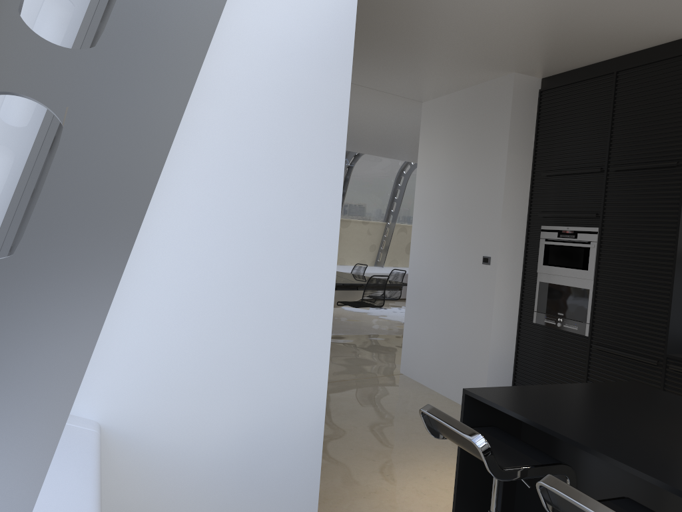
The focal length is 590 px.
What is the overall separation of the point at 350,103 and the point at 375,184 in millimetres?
6130

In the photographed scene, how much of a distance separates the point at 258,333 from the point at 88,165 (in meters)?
1.89

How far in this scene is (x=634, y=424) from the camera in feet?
7.18

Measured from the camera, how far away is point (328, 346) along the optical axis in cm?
276

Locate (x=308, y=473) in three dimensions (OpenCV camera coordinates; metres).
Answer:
(-0.15, 1.01, 2.76)

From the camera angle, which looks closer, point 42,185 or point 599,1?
point 42,185

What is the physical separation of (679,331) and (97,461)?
3.54 m

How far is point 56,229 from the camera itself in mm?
788

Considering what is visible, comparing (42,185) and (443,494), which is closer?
(42,185)

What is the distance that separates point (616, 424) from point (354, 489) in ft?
5.66

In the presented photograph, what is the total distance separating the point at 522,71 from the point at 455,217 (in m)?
1.42

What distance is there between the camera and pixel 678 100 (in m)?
3.84

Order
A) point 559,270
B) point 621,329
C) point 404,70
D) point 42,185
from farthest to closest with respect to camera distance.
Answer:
point 404,70 > point 559,270 > point 621,329 > point 42,185

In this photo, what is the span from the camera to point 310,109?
2645 millimetres

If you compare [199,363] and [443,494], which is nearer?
[199,363]

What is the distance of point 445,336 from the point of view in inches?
221

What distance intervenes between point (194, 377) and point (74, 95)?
1.91 metres

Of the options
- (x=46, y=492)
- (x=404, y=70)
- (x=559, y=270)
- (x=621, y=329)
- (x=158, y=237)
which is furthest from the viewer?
(x=404, y=70)

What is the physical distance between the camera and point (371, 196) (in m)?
12.8

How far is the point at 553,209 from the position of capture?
4.80 metres

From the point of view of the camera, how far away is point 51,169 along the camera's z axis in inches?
30.7

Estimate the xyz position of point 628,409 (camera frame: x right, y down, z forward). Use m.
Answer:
(1.17, 0.62, 2.40)

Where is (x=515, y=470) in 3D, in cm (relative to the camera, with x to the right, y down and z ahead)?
(58, 71, 197)
